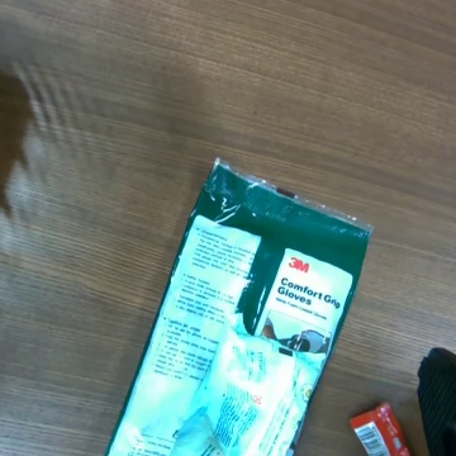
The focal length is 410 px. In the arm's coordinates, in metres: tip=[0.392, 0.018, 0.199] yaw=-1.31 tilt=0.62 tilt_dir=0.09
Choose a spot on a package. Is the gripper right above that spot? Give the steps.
Package: pixel (242, 331)
Spot straight below the gripper: (169, 317)
Offset right in the picture ≈ 0.048 m
Offset up in the picture ≈ -0.008 m
Picture right, in the arm's axes = (cos(yaw), sin(yaw)) = (cos(-1.31), sin(-1.31)) = (0.258, -0.966)
Picture up, in the arm's axes = (-sin(yaw), cos(yaw)) = (0.966, 0.258)
Move = offset right × picture right + offset up × picture up = 0.048 × (0.258, -0.966) + (-0.008) × (0.966, 0.258) = (0.005, -0.048) m
Target = tip + move = (0.392, 0.018) + (0.005, -0.048) = (0.397, -0.030) m
Distance to move = √(0.005² + (-0.048)²) = 0.048 m
Lined up (within 0.02 m)? 0.048 ≥ 0.02, so no
